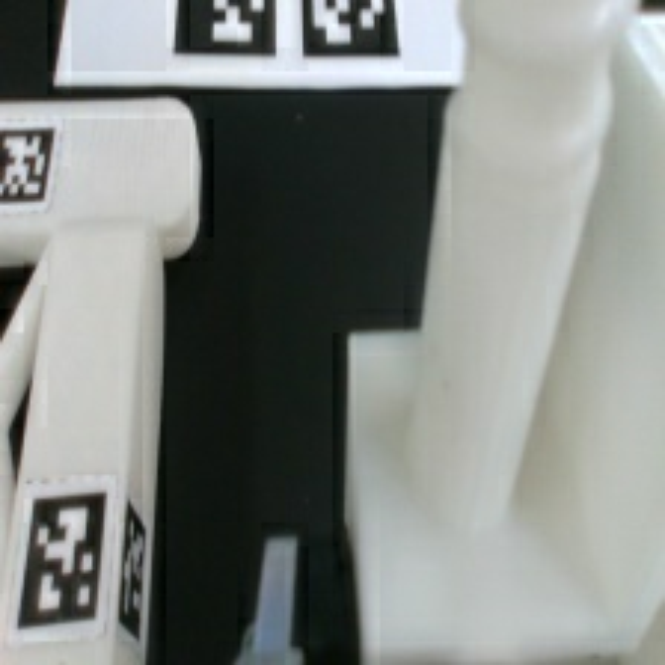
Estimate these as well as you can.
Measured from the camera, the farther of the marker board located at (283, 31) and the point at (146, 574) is the marker board located at (283, 31).
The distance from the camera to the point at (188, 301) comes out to 18.6 centimeters.
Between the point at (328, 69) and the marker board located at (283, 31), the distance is 2.6 centimeters.
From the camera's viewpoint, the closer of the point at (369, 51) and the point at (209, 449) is the point at (209, 449).
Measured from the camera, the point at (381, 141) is 21.6 centimeters away.
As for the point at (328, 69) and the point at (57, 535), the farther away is the point at (328, 69).
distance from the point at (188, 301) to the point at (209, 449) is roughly 3.7 centimeters
